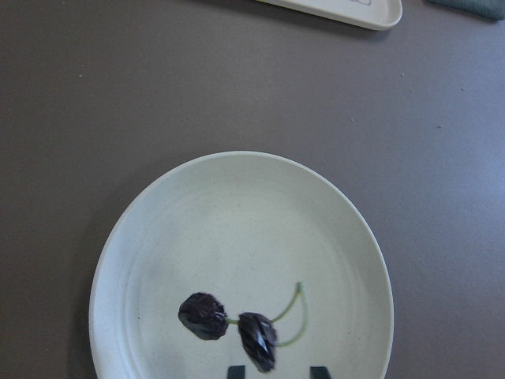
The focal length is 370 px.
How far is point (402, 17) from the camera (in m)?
0.40
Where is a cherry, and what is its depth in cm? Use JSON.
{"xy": [226, 320], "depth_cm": 21.3}
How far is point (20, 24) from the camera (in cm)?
25.9
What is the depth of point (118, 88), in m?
0.27
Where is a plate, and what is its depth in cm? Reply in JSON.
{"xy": [157, 205], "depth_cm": 23.4}
